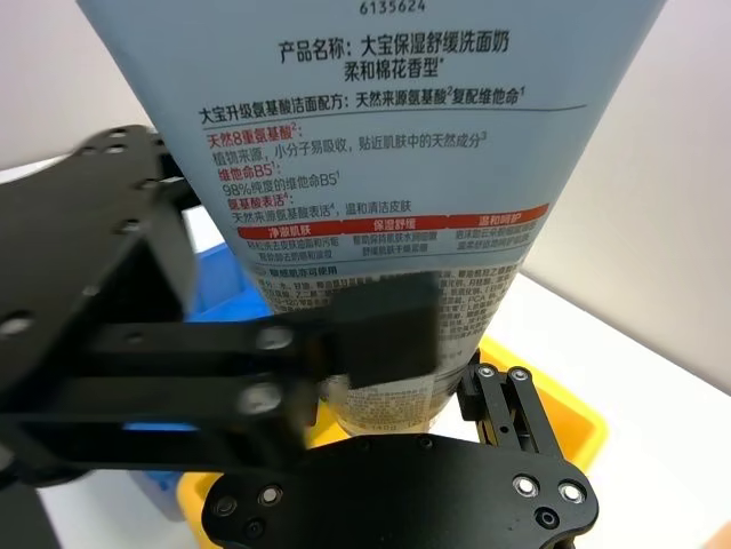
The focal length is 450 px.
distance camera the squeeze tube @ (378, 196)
7.6 centimeters
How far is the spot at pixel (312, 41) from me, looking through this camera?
5.8 centimeters
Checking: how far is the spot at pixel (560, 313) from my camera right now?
49.0 centimeters
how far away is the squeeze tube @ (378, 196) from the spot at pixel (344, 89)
1.9 centimeters
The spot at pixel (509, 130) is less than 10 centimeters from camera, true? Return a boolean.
true
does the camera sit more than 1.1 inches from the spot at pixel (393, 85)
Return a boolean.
true
